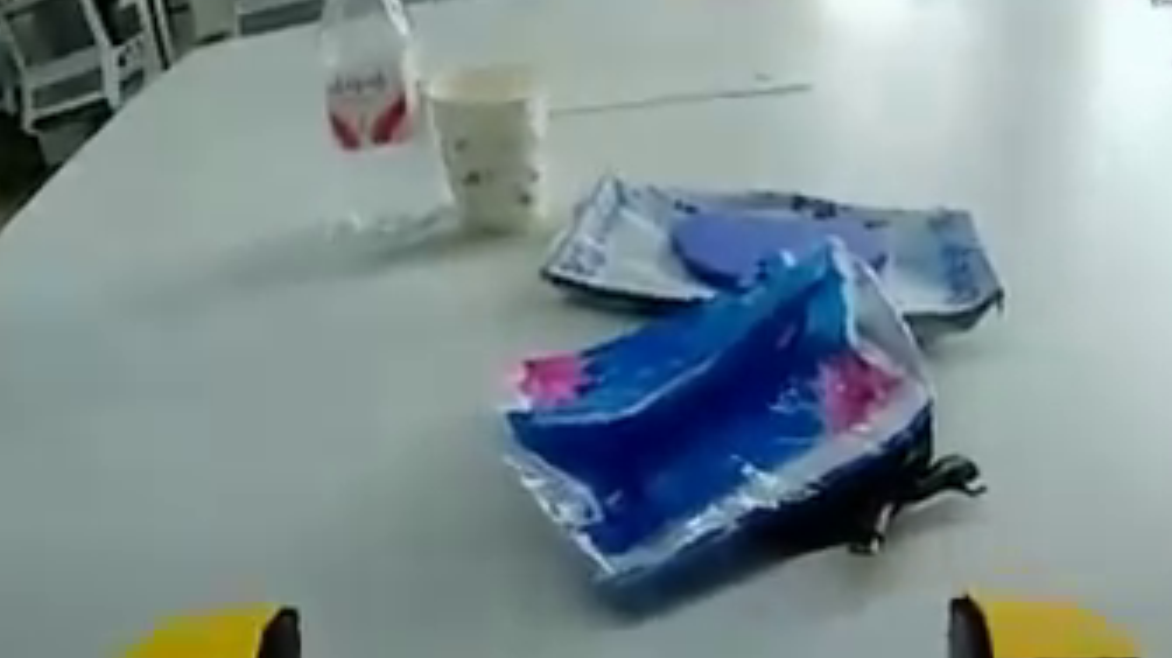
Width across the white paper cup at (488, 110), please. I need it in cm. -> 5.8 cm
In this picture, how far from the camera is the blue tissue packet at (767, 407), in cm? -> 24.4 cm
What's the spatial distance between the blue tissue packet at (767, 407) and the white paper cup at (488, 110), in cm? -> 21.9 cm
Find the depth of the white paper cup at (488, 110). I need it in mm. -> 372 mm
